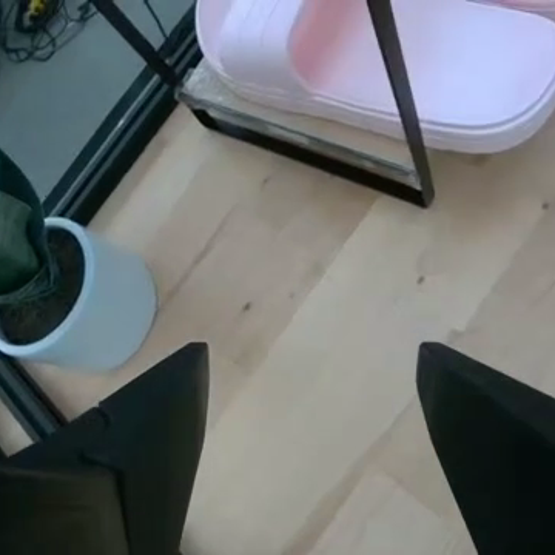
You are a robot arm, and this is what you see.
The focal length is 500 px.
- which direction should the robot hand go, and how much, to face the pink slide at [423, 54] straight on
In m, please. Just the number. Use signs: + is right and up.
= +0.074, +0.080
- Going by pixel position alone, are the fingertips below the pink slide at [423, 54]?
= yes
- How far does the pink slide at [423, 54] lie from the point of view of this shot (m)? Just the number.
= 0.279
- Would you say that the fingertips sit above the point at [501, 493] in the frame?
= yes
